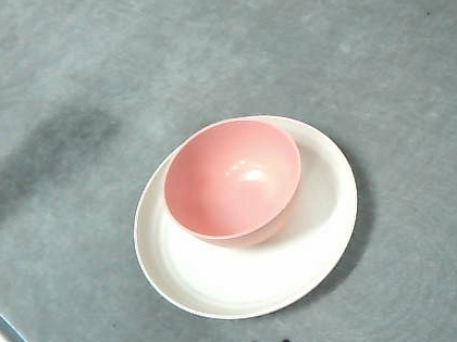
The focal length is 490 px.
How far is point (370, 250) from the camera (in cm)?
40.8
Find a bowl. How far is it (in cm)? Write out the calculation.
Position in the image: (233, 174)
Opposite edges: (171, 161), (292, 198)
Size in pixels = √((292 − 171)² + (198 − 161)²) = 127 px
Actual size ≈ 10.9 cm
Distance from the camera = focal length × actual size ÷ size in pixels = 490 × 10.9 ÷ 127 = 42.1 cm
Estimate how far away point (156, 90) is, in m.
0.558
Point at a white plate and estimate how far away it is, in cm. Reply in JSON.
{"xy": [211, 280], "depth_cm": 42.7}
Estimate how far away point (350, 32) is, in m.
0.528
